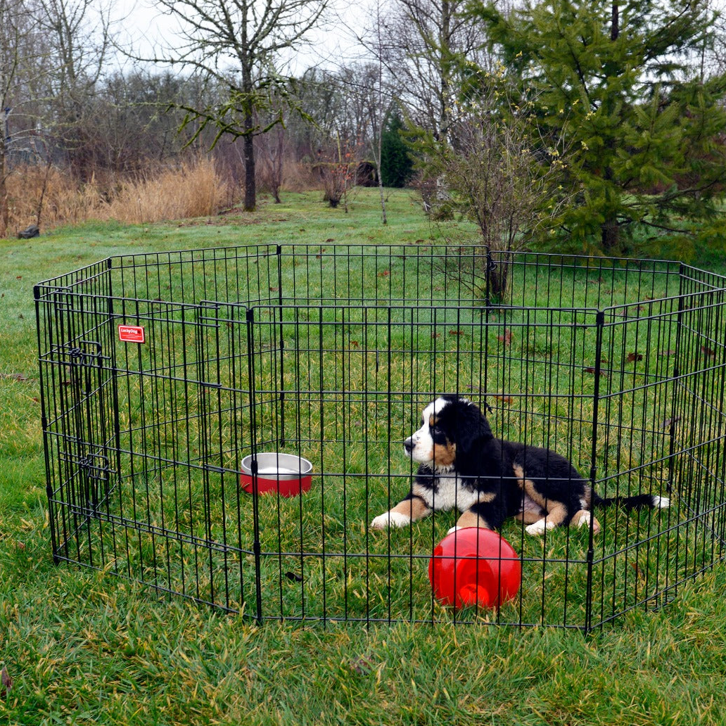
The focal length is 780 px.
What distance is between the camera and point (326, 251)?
13574 millimetres

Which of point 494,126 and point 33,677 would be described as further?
point 494,126

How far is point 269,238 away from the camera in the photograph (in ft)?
49.3

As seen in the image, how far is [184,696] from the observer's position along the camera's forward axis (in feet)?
9.25

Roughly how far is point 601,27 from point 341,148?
1425 cm

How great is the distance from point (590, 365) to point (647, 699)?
447 centimetres

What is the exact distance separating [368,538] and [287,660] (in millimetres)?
1057

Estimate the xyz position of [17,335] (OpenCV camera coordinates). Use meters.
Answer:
(-3.64, -0.28, 8.33)

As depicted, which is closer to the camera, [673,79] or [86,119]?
[673,79]

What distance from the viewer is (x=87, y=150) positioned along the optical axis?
25.2m

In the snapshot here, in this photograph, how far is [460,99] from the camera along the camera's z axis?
39.5 ft

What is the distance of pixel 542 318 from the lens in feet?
26.8

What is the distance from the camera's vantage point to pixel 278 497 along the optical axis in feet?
12.2

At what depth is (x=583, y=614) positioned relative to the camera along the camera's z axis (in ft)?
11.0

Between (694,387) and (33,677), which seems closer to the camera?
(33,677)

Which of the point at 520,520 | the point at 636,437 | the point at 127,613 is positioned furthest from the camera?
the point at 636,437

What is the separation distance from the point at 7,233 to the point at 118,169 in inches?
351

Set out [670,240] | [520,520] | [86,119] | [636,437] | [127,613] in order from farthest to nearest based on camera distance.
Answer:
1. [86,119]
2. [670,240]
3. [636,437]
4. [520,520]
5. [127,613]

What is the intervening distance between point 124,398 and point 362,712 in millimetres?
3994

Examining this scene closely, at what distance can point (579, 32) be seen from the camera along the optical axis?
10.6 metres

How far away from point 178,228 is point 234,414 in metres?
14.1

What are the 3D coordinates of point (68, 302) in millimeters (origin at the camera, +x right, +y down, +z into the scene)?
(-1456, -297, 3918)

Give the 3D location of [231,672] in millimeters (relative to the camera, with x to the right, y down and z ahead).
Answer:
(-493, 1164, 2937)
